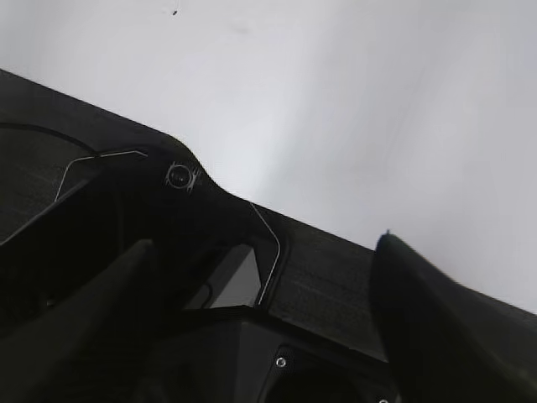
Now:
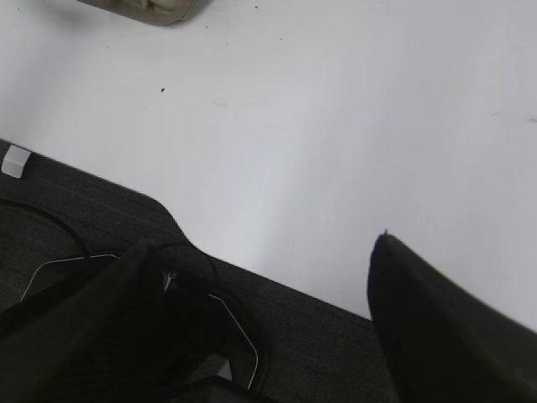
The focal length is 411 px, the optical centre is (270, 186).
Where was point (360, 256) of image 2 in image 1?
[384, 196]
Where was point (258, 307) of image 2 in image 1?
hidden
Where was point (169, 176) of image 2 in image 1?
[189, 113]
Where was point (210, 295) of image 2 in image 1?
hidden
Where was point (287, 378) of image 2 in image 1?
[306, 262]
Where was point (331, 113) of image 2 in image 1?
[363, 39]
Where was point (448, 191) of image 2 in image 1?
[485, 128]
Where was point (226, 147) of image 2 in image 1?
[247, 80]
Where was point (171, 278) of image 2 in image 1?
[196, 176]
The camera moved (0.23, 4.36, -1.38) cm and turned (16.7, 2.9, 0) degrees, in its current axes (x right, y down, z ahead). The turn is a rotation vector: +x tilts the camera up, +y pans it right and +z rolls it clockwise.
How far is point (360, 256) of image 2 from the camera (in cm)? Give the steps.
Match in image 1: (384, 196)
Lens distortion: small
With the camera's turn undone = (384, 196) rotated by (-16.7, -2.9, 0) degrees = (367, 319)
Shift in y = 319 - 256 = 63 px
Pixels from centre = 319 - 186 = 133 px
Depth = (focal length * move down - pixels from centre * move ahead) / shift = (411 * 4.36 - 133 * (-1.38)) / 63 = (1791.96 - (-183.54)) / 63 = 1975.5 / 63 = 31.4 cm
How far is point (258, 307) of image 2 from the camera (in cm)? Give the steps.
Match in image 1: hidden, so can't triangulate
Depth: about 101.3 cm
